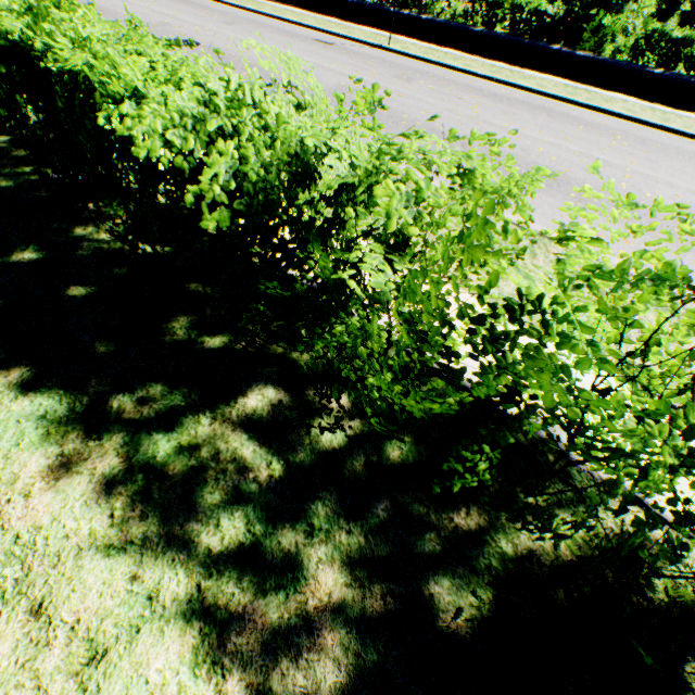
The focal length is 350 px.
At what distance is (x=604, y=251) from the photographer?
173 centimetres

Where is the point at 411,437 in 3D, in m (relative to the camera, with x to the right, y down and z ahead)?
(0.48, 0.68, 2.64)

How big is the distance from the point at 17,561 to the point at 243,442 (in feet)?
4.27

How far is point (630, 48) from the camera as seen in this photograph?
39.1ft

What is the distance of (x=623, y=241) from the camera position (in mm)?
5090

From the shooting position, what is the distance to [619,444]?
57.4 inches

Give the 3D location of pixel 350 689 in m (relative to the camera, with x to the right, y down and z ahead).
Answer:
(0.01, 1.68, 1.71)

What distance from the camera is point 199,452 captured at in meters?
2.39

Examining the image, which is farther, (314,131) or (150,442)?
(150,442)

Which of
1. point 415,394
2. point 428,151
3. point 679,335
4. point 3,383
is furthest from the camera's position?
point 3,383

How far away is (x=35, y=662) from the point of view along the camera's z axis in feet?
5.41

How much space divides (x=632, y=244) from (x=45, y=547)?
280 inches

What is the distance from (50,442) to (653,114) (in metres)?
15.5

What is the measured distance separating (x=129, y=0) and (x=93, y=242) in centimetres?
1771

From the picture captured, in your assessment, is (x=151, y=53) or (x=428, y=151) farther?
(x=151, y=53)

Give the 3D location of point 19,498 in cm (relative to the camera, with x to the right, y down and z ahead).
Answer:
(-197, 91, 209)

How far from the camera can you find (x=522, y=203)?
1884 millimetres

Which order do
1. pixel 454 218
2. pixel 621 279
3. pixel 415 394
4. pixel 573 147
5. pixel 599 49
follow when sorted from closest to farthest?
1. pixel 621 279
2. pixel 415 394
3. pixel 454 218
4. pixel 573 147
5. pixel 599 49

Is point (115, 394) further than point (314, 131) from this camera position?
Yes

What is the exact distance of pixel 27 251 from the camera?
354cm

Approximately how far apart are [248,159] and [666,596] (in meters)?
3.46

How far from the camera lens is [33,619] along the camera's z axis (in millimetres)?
1747

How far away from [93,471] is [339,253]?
6.92ft
